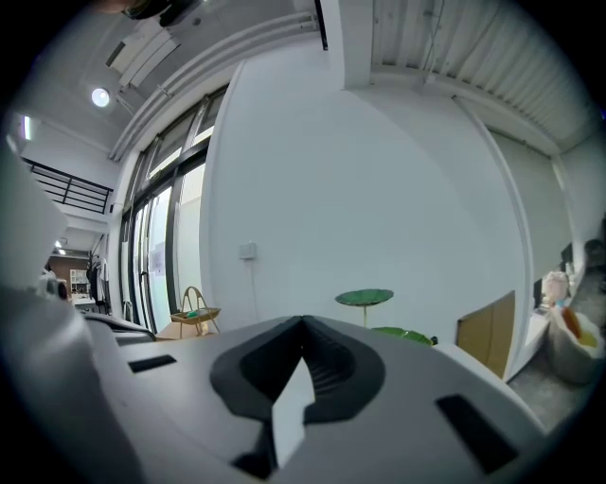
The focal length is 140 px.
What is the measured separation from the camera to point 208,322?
28.81 inches

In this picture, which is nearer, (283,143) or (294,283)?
(294,283)

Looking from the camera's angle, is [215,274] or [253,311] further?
[215,274]

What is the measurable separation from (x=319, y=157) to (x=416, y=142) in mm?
617

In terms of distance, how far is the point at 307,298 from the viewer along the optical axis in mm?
657

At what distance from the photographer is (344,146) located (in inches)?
27.77

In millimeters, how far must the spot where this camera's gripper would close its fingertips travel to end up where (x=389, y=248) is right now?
643

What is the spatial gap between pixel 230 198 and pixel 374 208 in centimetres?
83.0

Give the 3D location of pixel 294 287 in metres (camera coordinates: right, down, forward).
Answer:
(-0.042, 0.212, 0.676)

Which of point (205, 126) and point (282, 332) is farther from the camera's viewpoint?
point (205, 126)

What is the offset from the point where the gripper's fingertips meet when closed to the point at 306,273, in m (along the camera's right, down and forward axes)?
(0.020, 0.087, 0.566)

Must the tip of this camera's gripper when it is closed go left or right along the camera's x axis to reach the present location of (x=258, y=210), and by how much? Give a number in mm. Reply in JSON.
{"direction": "left", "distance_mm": 242}

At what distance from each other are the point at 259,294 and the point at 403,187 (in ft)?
3.054

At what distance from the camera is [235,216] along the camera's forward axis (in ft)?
2.617

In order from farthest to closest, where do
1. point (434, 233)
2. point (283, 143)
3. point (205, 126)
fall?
1. point (205, 126)
2. point (283, 143)
3. point (434, 233)

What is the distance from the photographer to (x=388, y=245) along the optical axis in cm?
60.8

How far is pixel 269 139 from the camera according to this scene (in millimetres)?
813

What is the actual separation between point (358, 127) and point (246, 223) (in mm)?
895

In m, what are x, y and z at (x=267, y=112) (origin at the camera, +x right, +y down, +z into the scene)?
(-0.279, -1.015, 0.857)

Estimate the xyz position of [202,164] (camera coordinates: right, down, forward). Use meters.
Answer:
(-1.262, -0.990, 1.429)

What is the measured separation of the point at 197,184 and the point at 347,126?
65.26 inches

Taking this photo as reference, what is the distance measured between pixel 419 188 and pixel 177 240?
222.4cm

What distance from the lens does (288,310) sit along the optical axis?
66.9cm

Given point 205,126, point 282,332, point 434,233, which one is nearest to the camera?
point 282,332

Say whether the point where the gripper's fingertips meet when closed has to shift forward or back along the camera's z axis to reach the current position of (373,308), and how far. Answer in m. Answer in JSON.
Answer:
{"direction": "forward", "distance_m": 0.480}

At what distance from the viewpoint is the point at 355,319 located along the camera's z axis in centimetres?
59.6

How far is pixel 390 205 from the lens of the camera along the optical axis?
62.4 cm
